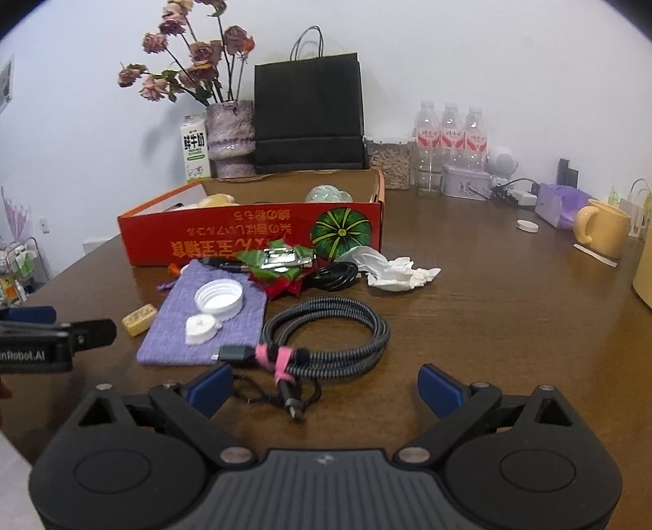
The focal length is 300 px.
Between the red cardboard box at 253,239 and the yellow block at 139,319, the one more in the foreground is the yellow block.
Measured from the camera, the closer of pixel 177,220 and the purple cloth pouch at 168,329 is the purple cloth pouch at 168,329.
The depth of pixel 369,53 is 57 centimeters.
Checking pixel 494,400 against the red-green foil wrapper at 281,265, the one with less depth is pixel 494,400.
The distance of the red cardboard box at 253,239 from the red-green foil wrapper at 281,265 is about 7 centimeters.
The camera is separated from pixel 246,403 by 17 centimeters.
